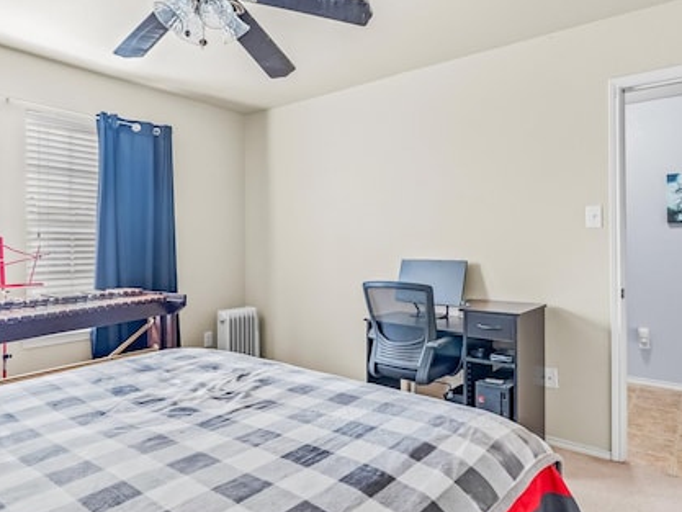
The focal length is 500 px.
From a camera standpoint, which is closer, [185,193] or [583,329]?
[583,329]

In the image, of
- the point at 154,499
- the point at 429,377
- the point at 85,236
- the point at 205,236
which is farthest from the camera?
the point at 205,236

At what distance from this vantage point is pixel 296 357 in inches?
167

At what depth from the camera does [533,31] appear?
283 cm

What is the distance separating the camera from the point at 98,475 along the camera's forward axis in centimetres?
117

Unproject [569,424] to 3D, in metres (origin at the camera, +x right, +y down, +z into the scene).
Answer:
(1.33, 0.97, 2.86)

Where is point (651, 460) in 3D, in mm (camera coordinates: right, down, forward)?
(1680, 1102, 2663)

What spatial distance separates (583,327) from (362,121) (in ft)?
6.91

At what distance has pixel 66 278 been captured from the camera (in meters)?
3.44

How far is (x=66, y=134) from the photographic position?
135 inches

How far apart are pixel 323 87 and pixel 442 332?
2075 millimetres

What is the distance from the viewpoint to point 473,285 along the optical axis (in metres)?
3.22

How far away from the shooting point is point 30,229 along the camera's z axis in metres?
3.26

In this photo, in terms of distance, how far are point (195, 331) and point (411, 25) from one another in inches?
113

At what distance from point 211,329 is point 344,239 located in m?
1.41

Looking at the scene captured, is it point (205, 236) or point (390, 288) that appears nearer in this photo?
point (390, 288)

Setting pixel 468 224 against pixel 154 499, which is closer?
pixel 154 499

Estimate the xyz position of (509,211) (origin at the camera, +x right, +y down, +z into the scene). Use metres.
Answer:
(1.05, -0.28, 3.06)

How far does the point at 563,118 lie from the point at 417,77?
106 cm

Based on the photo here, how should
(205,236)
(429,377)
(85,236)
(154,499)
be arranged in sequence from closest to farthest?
(154,499)
(429,377)
(85,236)
(205,236)

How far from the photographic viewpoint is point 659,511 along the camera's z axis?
217cm

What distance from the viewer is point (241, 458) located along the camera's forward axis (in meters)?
1.24

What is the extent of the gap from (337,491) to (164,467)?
1.42 feet
